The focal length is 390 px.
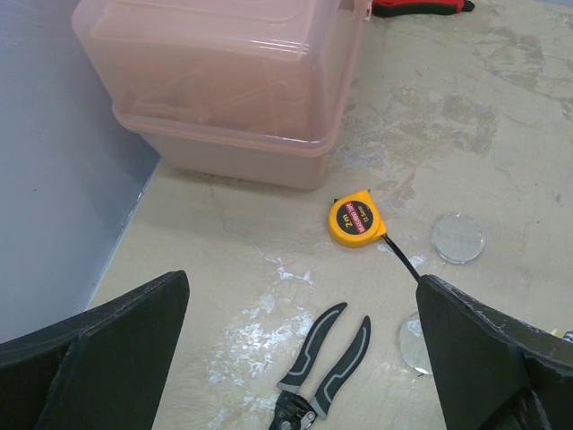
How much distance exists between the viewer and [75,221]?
43.3cm

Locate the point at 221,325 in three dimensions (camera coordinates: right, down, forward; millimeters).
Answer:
(-67, 116, 410)

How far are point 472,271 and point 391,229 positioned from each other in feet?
0.32

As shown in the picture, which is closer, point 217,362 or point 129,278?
point 217,362

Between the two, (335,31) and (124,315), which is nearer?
(124,315)

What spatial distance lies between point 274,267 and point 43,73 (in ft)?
0.93

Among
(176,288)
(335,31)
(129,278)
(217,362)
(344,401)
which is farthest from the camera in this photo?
(129,278)

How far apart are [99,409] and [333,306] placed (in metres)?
0.33

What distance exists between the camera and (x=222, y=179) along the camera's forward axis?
478mm

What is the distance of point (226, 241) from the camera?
446mm

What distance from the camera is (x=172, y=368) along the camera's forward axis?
39.8 cm

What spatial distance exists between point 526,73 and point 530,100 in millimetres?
48

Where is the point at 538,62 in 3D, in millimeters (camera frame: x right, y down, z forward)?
(352, -214, 507)

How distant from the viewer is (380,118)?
1.614 feet

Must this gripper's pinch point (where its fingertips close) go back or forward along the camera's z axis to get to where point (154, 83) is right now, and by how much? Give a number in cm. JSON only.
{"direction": "forward", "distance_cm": 18.6}

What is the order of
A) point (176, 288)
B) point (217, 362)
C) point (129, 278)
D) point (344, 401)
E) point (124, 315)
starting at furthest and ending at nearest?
point (129, 278)
point (217, 362)
point (344, 401)
point (176, 288)
point (124, 315)

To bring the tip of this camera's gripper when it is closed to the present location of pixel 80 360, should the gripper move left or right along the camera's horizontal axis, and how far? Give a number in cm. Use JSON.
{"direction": "left", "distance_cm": 4.9}

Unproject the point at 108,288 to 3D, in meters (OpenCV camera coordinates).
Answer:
(-0.193, 0.081, 0.439)

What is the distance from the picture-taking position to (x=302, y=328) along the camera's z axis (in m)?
0.40

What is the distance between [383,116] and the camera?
1.619ft

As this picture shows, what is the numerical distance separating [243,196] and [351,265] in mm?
151

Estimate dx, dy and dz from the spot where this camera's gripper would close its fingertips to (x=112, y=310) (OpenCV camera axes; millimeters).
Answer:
(-51, 0, -44)

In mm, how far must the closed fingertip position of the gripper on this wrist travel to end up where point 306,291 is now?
273

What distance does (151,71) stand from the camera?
32.3cm

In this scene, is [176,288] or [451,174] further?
[451,174]

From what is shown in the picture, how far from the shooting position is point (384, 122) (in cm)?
49.0

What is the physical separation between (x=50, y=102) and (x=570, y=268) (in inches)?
21.83
